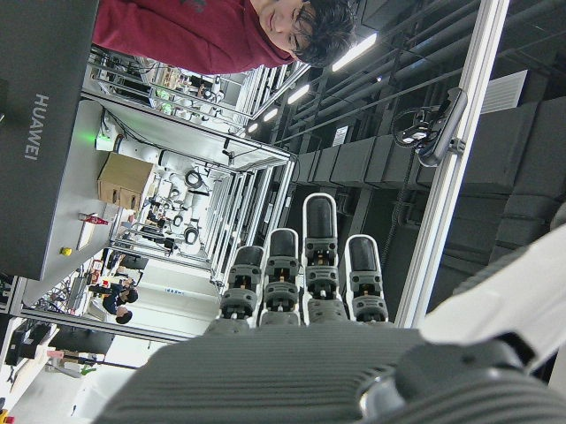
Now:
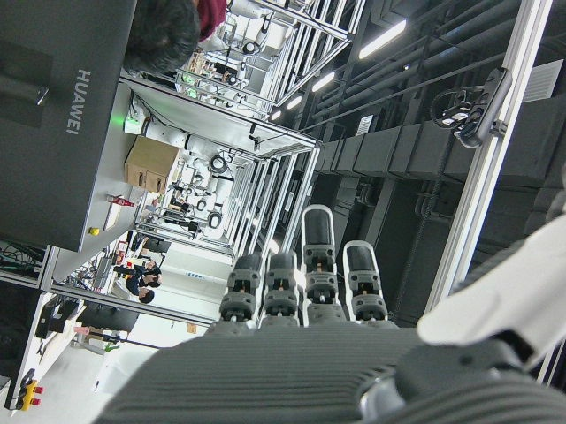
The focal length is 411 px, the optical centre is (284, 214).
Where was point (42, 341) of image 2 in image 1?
[13, 368]
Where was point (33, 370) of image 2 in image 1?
[3, 399]
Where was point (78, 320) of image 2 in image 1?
[50, 344]
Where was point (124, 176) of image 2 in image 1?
[97, 193]
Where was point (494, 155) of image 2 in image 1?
[455, 171]
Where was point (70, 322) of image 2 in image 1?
[42, 347]
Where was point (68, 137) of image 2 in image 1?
[26, 162]
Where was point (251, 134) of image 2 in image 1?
[225, 149]
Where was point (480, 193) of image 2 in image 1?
[443, 208]
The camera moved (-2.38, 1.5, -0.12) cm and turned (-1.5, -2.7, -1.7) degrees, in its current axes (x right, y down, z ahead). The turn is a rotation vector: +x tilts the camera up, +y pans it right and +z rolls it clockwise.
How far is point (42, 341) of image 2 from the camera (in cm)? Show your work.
Match in image 1: (13, 368)
Lens distortion: small
Corrected for the turn = (13, 368) rotated by (1.5, 2.7, 1.7) degrees = (38, 344)
Parallax in x = 38 - 42 = -4 px, too small to triangulate
Depth ≈ 207.6 cm
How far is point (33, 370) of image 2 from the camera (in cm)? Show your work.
Match in image 1: (3, 399)
Lens distortion: small
Corrected for the turn = (3, 399) rotated by (1.5, 2.7, 1.7) degrees = (28, 373)
Parallax in x = 28 - 33 = -5 px, too small to triangulate
Depth ≈ 205.5 cm
